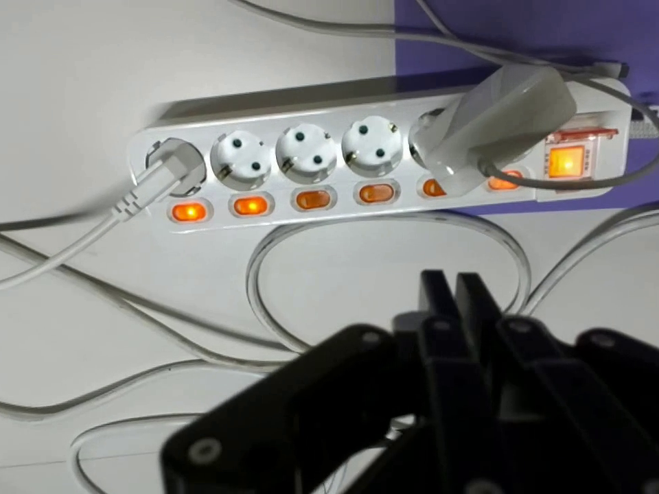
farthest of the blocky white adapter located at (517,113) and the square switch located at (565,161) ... the square switch
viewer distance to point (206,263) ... 15.6 inches
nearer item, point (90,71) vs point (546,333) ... point (546,333)
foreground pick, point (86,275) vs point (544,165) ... point (544,165)
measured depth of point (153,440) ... 18.6 inches
